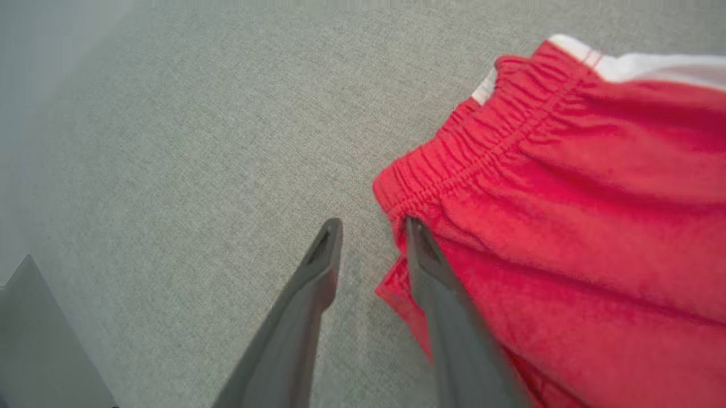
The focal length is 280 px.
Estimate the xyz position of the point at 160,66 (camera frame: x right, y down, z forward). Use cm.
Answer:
(-17.0, -11.6, 23.0)

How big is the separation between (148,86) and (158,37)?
62 millimetres

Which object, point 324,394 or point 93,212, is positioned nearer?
point 324,394

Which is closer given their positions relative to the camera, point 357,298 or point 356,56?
point 357,298

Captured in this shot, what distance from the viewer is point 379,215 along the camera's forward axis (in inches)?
5.80

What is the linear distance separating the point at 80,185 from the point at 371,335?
253mm

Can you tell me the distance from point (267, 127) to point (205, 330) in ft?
0.415

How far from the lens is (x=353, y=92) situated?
17.7 cm

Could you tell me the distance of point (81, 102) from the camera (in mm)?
243

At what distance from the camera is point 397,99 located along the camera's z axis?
169mm

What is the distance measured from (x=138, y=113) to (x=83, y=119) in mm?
68

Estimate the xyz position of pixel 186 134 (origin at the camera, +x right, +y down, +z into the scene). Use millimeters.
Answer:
(-125, -49, 197)

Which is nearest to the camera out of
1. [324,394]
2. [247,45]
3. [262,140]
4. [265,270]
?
[324,394]

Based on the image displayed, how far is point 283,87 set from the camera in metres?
0.190

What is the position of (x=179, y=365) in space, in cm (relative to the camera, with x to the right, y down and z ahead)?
(-10.3, 9.2, 15.3)

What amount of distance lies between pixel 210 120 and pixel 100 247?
0.119 metres

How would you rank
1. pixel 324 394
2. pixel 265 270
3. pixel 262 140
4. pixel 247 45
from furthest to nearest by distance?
pixel 247 45 > pixel 262 140 > pixel 265 270 > pixel 324 394

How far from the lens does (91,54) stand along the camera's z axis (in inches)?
10.61

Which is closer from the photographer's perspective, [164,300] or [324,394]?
[324,394]

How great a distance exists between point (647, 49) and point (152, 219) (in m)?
0.326

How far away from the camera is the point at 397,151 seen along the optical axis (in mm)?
157

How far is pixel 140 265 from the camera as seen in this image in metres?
0.176

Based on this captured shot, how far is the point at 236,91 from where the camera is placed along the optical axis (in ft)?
0.652
